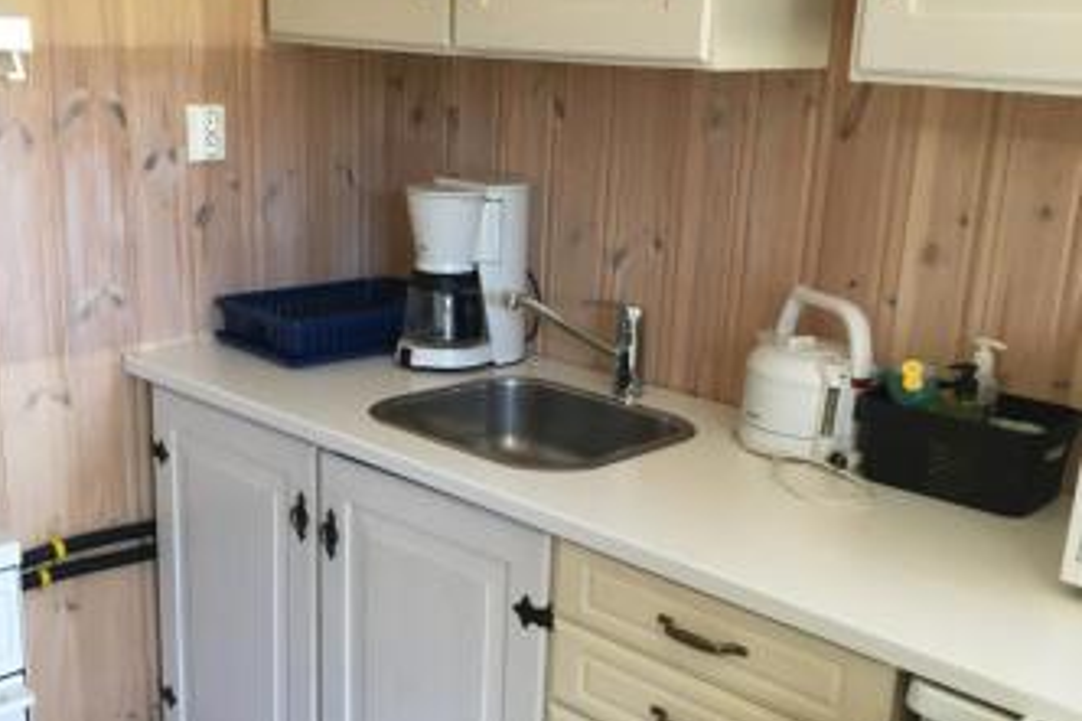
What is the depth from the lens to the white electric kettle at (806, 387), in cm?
204.3
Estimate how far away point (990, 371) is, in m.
1.95
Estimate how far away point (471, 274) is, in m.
2.49
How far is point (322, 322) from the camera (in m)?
2.60
